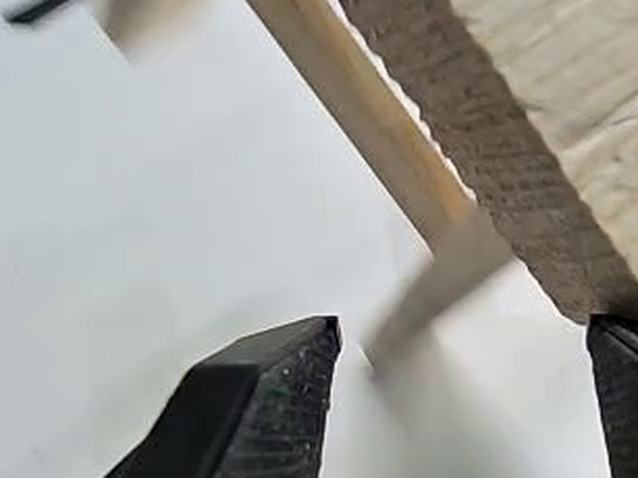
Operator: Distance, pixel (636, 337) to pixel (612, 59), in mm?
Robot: 37 millimetres
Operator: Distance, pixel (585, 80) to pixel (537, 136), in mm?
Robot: 10 millimetres
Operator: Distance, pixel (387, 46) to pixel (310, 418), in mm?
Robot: 56 millimetres
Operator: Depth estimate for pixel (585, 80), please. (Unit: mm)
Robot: 80 millimetres
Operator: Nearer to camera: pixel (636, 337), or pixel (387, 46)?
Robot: pixel (636, 337)
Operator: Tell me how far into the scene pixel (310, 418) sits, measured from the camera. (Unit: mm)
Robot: 87 millimetres
